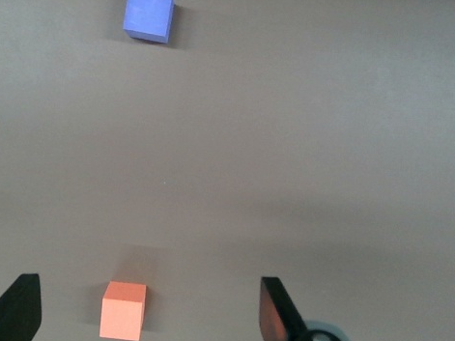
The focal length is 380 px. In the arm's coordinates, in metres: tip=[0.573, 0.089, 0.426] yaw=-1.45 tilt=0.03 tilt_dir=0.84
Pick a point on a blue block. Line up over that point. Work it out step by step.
Blue block: at (149, 13)
Going straight down, the gripper lands at: (174, 159)
Gap right in the picture ≈ -0.030 m
Gap up in the picture ≈ 0.211 m
Picture right, in the arm's axes = (cos(yaw), sin(yaw)) = (cos(-1.45), sin(-1.45)) = (0.121, -0.993)
Picture up, in the arm's axes = (-sin(yaw), cos(yaw)) = (0.993, 0.121)
Move = gap right * picture right + gap up * picture up = -0.030 * (0.121, -0.993) + 0.211 * (0.993, 0.121) = (0.206, 0.055) m
Goal = tip + move = (0.573, 0.089) + (0.206, 0.055) = (0.779, 0.144) m
Distance to move = sqrt(0.206^2 + 0.055^2) = 0.213 m
Lined up before the move (within 0.02 m)? 0.213 >= 0.02, so no
